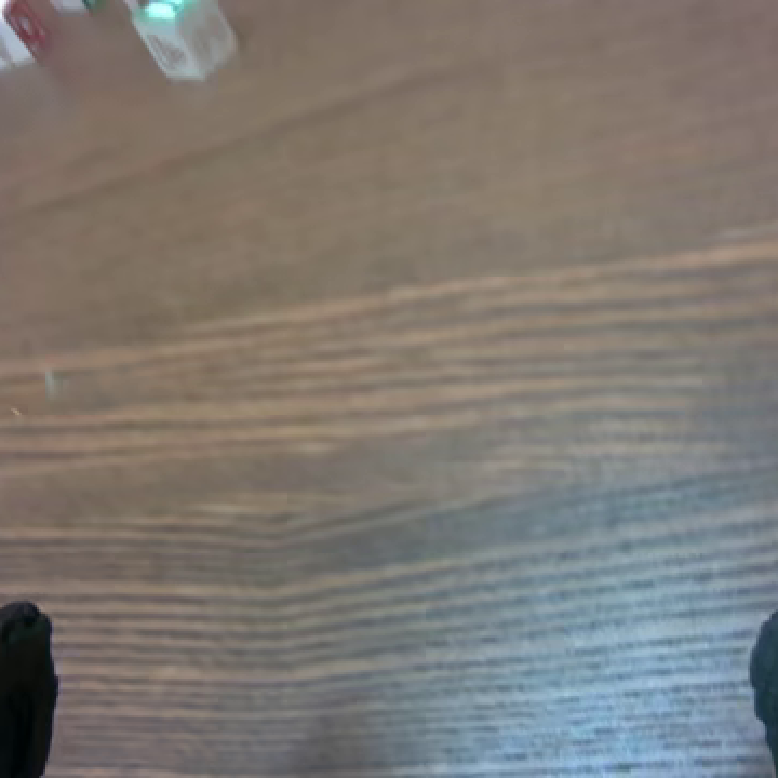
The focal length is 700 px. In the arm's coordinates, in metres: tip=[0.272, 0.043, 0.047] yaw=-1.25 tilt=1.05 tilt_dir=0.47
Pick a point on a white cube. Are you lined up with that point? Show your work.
White cube: pixel (202, 42)
Where the gripper would land, going straight down: (493, 718)
Gap right in the image ~ -0.120 m
Gap up in the image ~ 0.291 m
Image right, in the arm's axes = (cos(yaw), sin(yaw)) = (cos(-1.25), sin(-1.25)) = (0.315, -0.949)
Image up, in the arm's axes = (-sin(yaw), cos(yaw)) = (0.949, 0.315)
Move = gap right * image right + gap up * image up = -0.120 * (0.315, -0.949) + 0.291 * (0.949, 0.315) = (0.238, 0.206) m
Goal = tip + move = (0.272, 0.043) + (0.238, 0.206) = (0.510, 0.249) m
Length of the move = sqrt(0.238**2 + 0.206**2) = 0.315 m
Lined up (within 0.02 m)? 0.315 >= 0.02, so no
